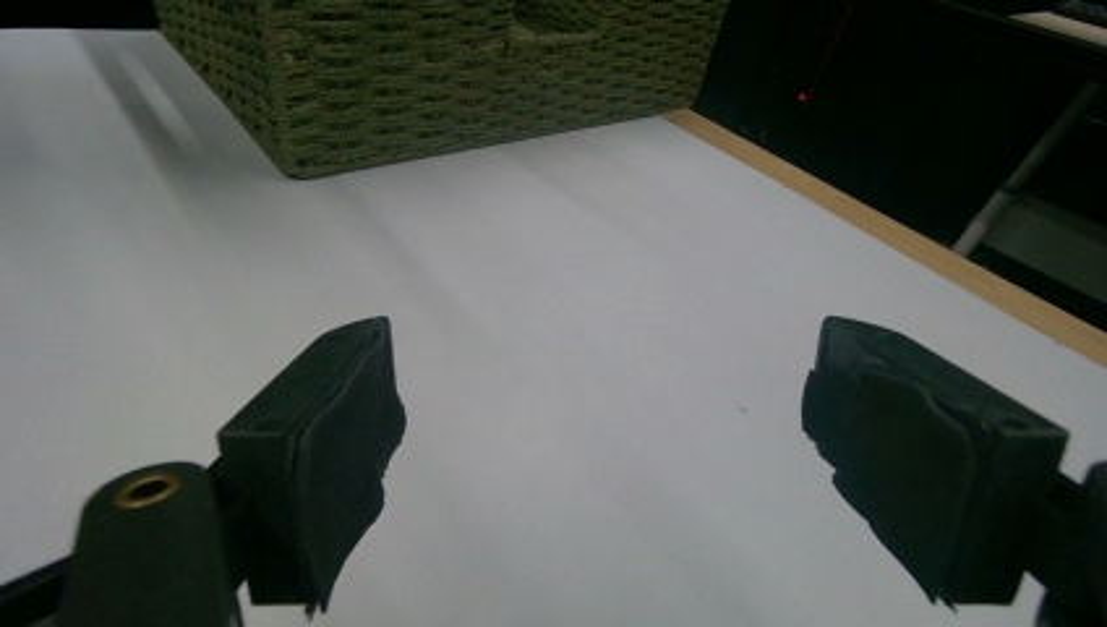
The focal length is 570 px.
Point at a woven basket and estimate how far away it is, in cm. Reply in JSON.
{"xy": [364, 84], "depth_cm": 31.9}
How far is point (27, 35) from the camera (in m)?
0.403
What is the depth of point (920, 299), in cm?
33.8
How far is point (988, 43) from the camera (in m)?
1.091
